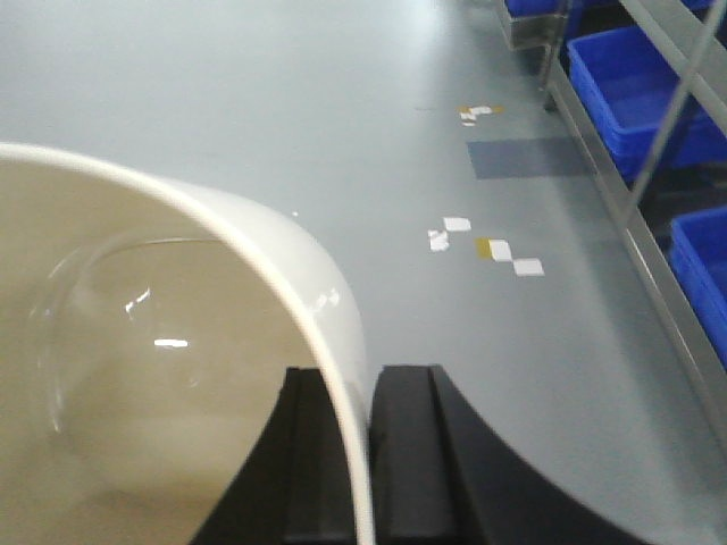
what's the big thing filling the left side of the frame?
a whitish, round-rimmed cup-like object

Tell me the distance between the point at (138, 376) and pixel (53, 158). Answer in a sentence.
The direct distance between the point at (138, 376) and pixel (53, 158) works out to 0.09 m.

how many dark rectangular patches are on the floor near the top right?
There is one dark patch.

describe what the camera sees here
A large pale round-rimmed object and dark gripper fingers are close to the camera above a grey floor with small white and yellow markings, with blue bins by a metal frame on the right.

Can you tell me which is farther away, the point at (138, 376) or pixel (172, 70)? Answer in a sentence.
Of the pair the point at (138, 376) and pixel (172, 70), the one farther out is pixel (172, 70).

